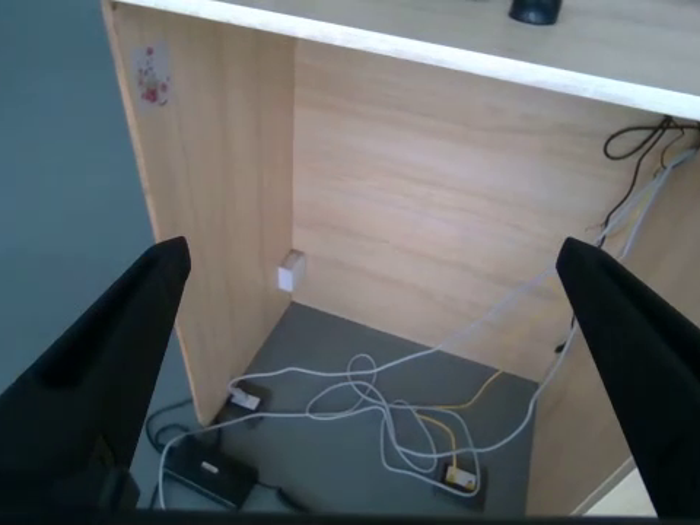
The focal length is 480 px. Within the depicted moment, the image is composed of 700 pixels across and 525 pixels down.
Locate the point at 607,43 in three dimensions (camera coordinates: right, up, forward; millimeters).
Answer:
(243, 207, 460)

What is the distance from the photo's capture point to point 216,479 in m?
1.057

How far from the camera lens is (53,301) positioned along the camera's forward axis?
1454 millimetres

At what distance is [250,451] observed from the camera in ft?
3.742

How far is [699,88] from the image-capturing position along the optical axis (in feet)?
1.251

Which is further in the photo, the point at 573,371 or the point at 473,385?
the point at 473,385

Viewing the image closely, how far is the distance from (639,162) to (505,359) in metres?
0.625

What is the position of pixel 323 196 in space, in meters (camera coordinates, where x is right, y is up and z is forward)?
(-0.063, 0.157, 1.150)

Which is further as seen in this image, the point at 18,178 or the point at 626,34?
the point at 18,178

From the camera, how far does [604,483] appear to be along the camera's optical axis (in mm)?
774

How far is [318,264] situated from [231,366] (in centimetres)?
34.8

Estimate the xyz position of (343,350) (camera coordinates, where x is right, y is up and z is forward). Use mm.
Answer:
(-17, -245, 1341)

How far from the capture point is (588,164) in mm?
915

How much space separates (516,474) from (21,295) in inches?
58.88

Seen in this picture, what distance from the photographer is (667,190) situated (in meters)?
0.872

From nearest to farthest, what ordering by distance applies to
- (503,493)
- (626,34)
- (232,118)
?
(626,34)
(232,118)
(503,493)

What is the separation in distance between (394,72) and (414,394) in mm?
785

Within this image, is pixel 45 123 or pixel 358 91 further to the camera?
pixel 45 123

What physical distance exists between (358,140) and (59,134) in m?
1.588

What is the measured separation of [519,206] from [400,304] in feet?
1.421

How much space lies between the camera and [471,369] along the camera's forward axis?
1.311 metres

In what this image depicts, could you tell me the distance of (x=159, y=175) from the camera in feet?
2.249

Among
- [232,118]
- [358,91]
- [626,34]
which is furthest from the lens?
[358,91]
